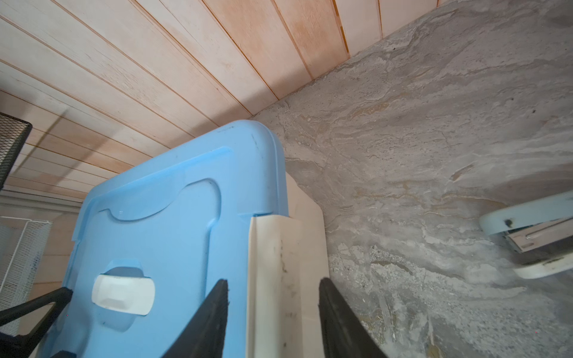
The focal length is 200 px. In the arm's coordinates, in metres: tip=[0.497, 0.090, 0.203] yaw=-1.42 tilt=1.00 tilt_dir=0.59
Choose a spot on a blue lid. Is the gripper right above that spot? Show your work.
Blue lid: pixel (164, 220)
Spot straight below the gripper: (280, 287)
Error right in the image ~ -0.115 m
Error up in the image ~ 0.044 m
Image right, in the arm's axes = (cos(yaw), sin(yaw)) = (cos(-1.42), sin(-1.42)) = (0.150, -0.989)
Image up, in the arm's axes = (-sin(yaw), cos(yaw)) = (0.989, 0.150)
Move = error right * image right + error up * image up = -0.115 * (0.150, -0.989) + 0.044 * (0.989, 0.150) = (0.026, 0.120) m
New position = tip + move = (0.497, 0.090) + (0.026, 0.120) = (0.523, 0.210) m
Length of the move = sqrt(0.026**2 + 0.120**2) = 0.123 m
Lined up (within 0.02 m)? 0.123 >= 0.02, so no
